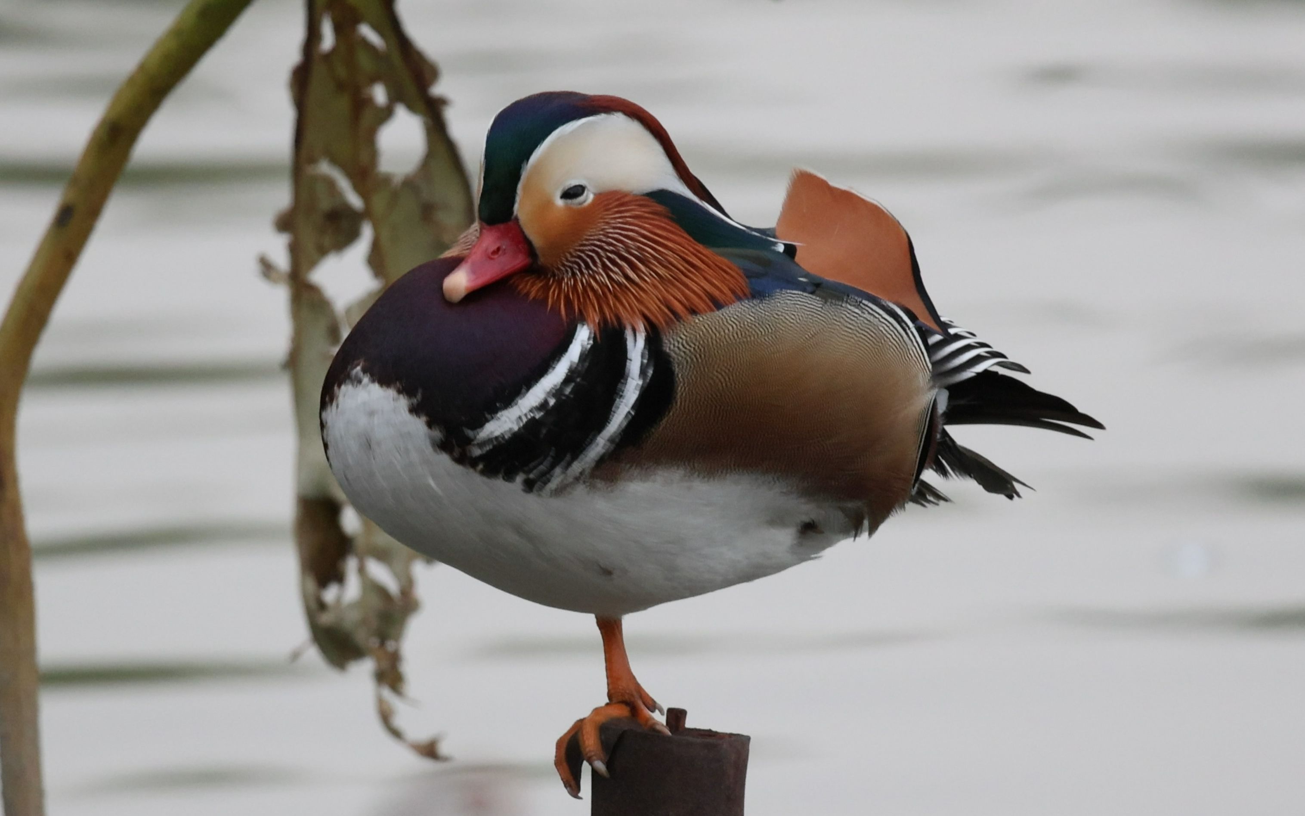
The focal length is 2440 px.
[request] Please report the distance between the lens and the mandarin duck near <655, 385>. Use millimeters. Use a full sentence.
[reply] The estimated depth of the mandarin duck near <655, 385> from the camera is 903 millimeters.
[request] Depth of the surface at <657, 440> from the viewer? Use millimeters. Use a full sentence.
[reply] In this image, the depth of the surface at <657, 440> is roughly 908 millimeters.
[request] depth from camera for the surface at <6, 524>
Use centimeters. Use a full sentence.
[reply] From the viewpoint of this photo, the surface at <6, 524> is 111.1 centimeters away.
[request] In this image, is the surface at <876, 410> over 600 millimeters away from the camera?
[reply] Yes.
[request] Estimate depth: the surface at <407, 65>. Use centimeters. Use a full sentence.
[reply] From the lens, the surface at <407, 65> is about 120.4 centimeters away.
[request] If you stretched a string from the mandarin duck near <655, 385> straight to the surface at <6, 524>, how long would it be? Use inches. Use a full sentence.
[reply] The direct distance between the mandarin duck near <655, 385> and the surface at <6, 524> works out to 14.4 inches.
